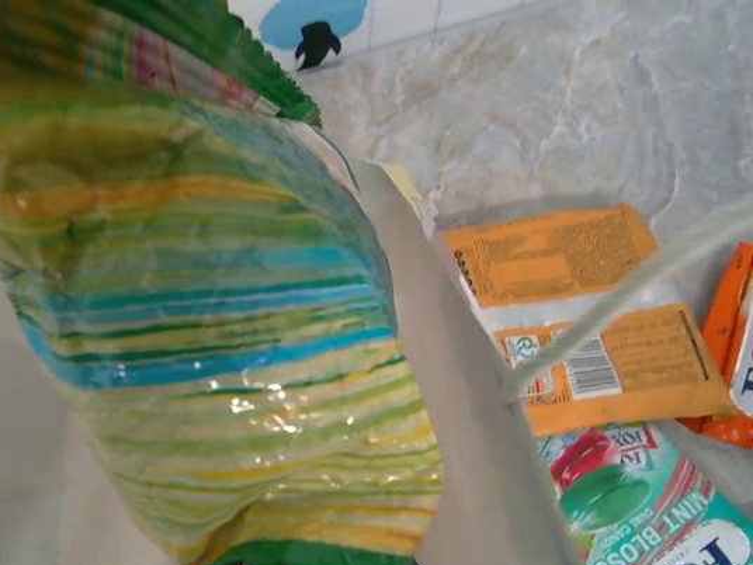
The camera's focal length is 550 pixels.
Prompt: As seen in the frame, should the red-yellow packet at [533, 273] be carried up or down to reach the green packet at [660, 540]?
Response: down

Prompt: Which side of the red-yellow packet at [533, 273] are the jaws on in the picture, left or right?
Response: left

Prompt: Which side should the green packet at [660, 540] be moved toward, right or left in this photo, to come in line with the gripper?
Response: left

